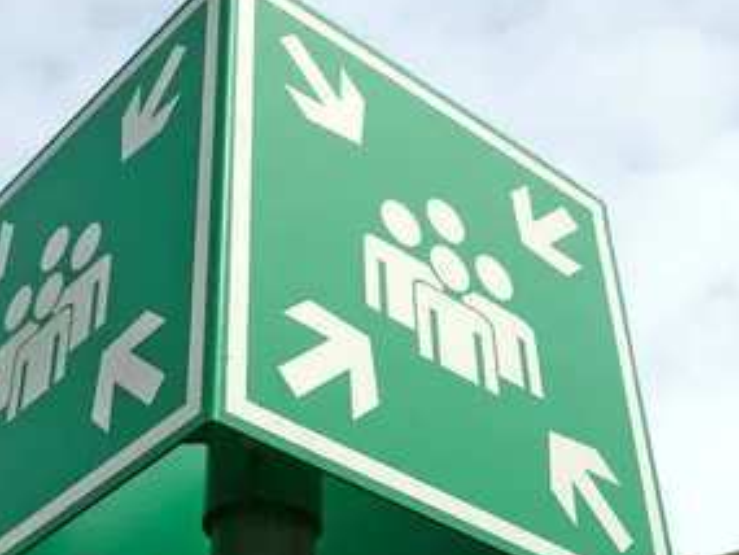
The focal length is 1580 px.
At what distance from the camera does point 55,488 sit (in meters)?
3.33

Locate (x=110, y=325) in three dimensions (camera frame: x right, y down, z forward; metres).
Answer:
(-0.57, 0.11, 3.46)

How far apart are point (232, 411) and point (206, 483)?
64 centimetres

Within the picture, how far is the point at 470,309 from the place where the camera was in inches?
149

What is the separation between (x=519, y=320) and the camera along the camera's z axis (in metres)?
3.92

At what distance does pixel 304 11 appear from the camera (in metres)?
4.06

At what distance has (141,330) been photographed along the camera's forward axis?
10.8ft

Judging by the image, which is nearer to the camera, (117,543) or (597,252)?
(117,543)

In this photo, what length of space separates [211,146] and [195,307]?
1.56ft

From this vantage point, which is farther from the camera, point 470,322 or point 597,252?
point 597,252

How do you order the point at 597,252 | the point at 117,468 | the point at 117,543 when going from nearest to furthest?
the point at 117,468
the point at 117,543
the point at 597,252

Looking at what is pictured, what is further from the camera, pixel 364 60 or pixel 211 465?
pixel 364 60

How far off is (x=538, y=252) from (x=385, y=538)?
37.2 inches

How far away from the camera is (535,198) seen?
14.4 feet

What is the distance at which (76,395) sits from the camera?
344 cm

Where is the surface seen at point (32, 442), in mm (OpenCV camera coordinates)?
(-769, 376, 3549)

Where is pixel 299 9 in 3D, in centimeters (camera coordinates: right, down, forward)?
(-18, -69, 406)

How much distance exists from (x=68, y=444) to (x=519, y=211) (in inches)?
58.3

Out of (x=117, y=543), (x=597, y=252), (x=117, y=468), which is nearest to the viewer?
(x=117, y=468)

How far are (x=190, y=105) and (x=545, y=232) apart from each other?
1.12 metres

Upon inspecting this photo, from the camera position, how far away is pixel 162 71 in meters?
3.94

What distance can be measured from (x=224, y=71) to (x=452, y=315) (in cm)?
78

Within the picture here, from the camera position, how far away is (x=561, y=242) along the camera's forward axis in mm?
4343
